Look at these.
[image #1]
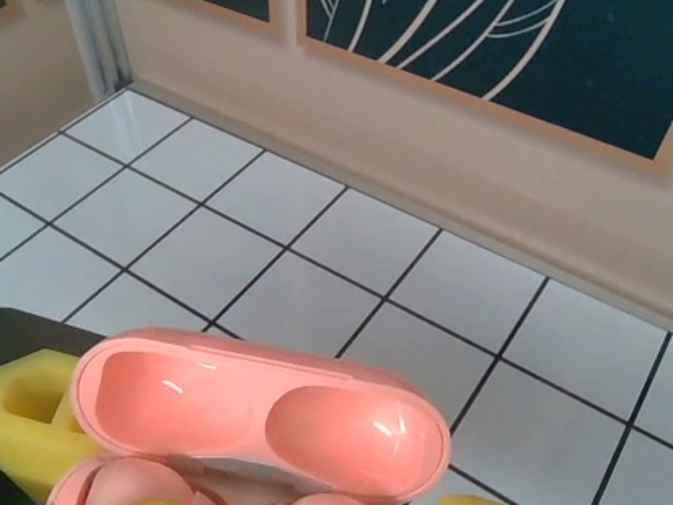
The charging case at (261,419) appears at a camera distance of 3.9 inches.
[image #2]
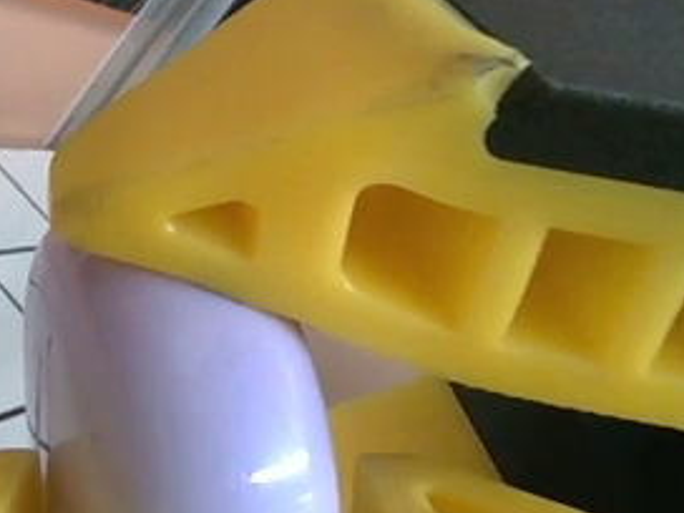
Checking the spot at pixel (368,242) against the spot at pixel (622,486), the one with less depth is the spot at pixel (368,242).
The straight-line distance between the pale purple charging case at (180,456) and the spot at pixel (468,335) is 0.9 inches.
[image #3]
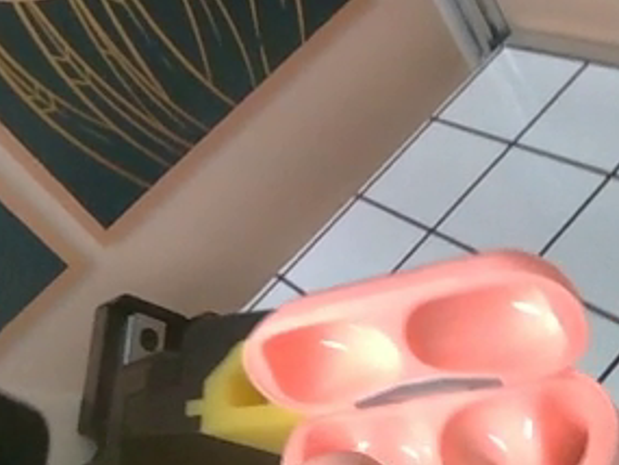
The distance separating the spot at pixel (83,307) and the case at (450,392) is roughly 24.6 inches.
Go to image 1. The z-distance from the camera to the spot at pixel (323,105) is 24.9 inches.
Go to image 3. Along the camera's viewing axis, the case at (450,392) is 5.7 inches out.
